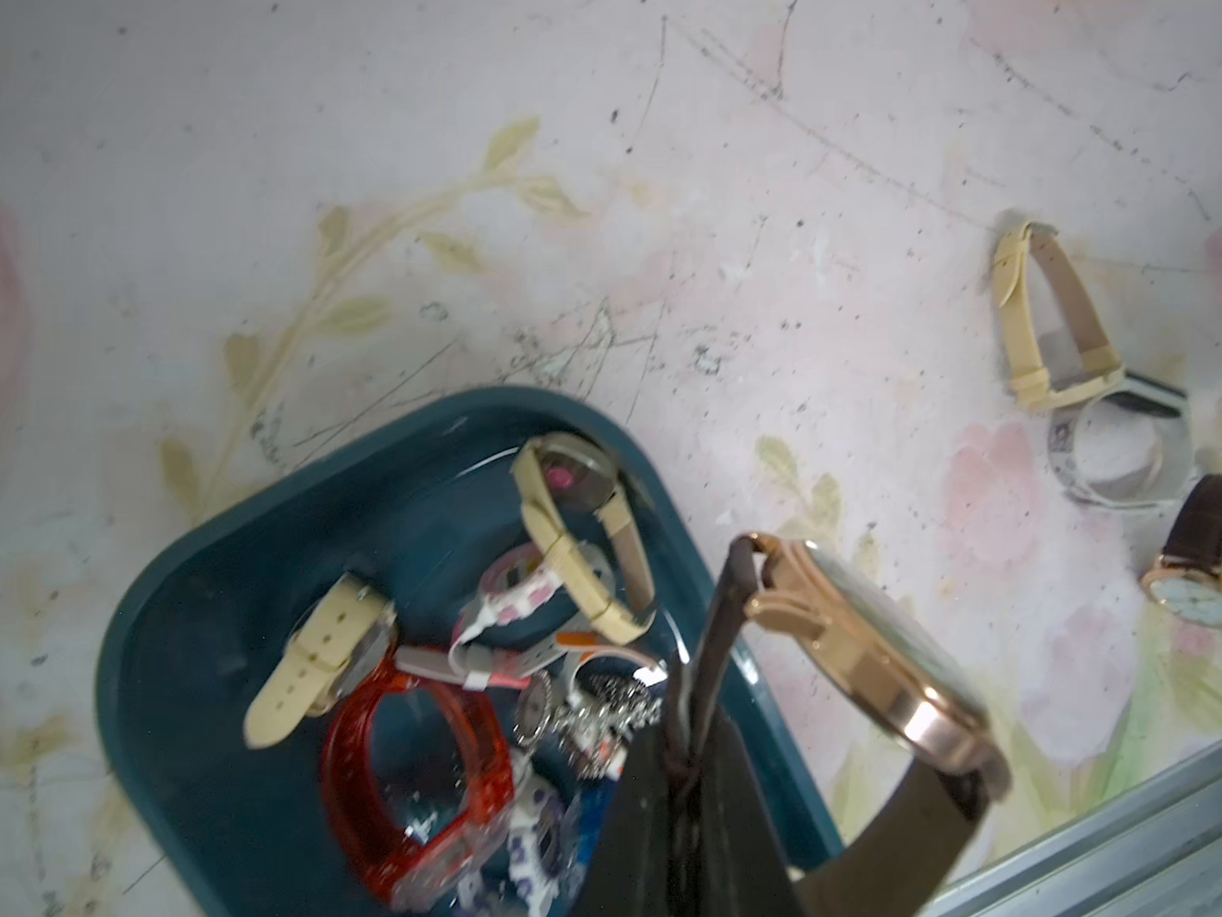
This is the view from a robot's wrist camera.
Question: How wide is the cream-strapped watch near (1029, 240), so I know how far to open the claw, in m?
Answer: around 0.044 m

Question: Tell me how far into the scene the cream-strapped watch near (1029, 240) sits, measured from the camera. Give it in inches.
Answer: around 9.2 in

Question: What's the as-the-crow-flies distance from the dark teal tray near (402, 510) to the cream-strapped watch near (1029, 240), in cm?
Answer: around 28.5 cm

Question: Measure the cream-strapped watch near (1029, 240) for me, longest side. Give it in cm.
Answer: around 7.5 cm

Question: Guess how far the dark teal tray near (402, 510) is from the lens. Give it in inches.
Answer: around 8.1 in

